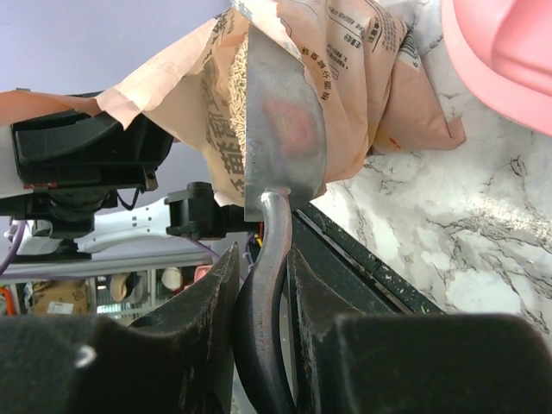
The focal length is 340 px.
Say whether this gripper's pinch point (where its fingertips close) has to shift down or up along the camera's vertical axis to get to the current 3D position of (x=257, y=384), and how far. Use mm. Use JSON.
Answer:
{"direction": "down", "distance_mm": 30}

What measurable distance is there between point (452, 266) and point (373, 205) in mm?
100

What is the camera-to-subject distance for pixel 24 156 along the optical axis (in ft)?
0.749

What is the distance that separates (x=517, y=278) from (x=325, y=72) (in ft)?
0.588

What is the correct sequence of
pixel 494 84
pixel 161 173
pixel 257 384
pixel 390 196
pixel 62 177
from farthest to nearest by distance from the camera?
1. pixel 161 173
2. pixel 390 196
3. pixel 62 177
4. pixel 494 84
5. pixel 257 384

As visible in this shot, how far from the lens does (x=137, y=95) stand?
0.191m

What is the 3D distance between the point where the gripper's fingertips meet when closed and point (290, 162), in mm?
43

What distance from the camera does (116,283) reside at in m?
2.355

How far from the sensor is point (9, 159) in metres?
0.228

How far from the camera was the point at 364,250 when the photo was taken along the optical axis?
37.0 centimetres

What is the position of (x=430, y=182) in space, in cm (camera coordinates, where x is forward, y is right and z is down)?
(27.5, 12.5, -2.2)

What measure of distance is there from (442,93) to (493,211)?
0.099m

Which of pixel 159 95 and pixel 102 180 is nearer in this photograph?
pixel 159 95

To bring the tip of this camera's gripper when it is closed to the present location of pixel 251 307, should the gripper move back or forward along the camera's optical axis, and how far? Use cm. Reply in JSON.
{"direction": "back", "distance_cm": 4.0}

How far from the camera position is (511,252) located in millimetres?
220

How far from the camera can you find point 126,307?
245.1 centimetres

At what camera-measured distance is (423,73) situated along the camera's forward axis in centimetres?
26.2

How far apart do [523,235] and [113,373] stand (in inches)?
9.67

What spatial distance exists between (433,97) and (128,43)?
621 mm

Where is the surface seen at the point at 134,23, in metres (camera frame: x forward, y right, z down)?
(0.646, -0.277, -0.357)

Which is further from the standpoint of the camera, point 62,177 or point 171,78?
point 62,177

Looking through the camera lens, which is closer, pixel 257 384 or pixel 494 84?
pixel 257 384

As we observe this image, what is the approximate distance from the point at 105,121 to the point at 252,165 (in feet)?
0.473

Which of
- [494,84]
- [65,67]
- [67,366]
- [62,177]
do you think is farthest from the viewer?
[65,67]

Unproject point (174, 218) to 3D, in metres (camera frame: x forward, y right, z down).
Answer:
(0.517, -0.158, 0.015)

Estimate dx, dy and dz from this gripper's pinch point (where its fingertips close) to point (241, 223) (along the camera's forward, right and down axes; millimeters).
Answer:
(409, -55, 5)

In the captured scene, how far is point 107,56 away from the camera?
0.651 metres
